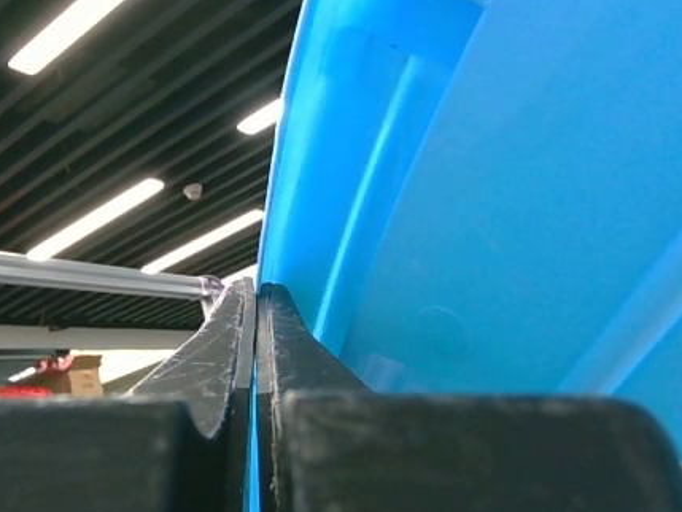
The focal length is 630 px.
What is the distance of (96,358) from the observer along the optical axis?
13.852 ft

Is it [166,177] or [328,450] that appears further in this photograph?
[166,177]

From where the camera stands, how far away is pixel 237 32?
7.697 ft

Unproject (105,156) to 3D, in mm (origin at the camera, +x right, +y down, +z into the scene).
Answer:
(-1067, -450, 2712)

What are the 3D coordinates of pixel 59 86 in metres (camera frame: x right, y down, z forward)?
(-1.065, -0.642, 2.228)

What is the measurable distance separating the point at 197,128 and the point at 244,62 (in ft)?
1.418

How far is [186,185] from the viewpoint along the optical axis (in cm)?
319.4

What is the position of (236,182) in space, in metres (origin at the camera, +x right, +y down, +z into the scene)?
(-0.572, -0.402, 3.341)

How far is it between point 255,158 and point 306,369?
3.201m

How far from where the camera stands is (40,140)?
8.149ft

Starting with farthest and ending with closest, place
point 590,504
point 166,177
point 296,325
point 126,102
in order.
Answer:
1. point 166,177
2. point 126,102
3. point 296,325
4. point 590,504

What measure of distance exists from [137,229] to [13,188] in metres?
0.829

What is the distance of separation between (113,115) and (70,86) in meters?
0.272

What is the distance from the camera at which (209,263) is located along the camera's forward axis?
410.2 centimetres

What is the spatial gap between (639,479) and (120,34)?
7.761 feet

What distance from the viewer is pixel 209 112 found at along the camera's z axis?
2.742 metres

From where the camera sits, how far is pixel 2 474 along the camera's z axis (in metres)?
0.031

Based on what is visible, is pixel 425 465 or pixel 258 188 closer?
pixel 425 465

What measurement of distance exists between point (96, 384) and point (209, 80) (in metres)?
2.574

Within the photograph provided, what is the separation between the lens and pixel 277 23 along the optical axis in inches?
94.38

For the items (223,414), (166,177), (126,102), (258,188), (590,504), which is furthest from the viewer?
(258,188)

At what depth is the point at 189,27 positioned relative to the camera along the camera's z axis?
2.217 meters

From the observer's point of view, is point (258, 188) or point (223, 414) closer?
point (223, 414)
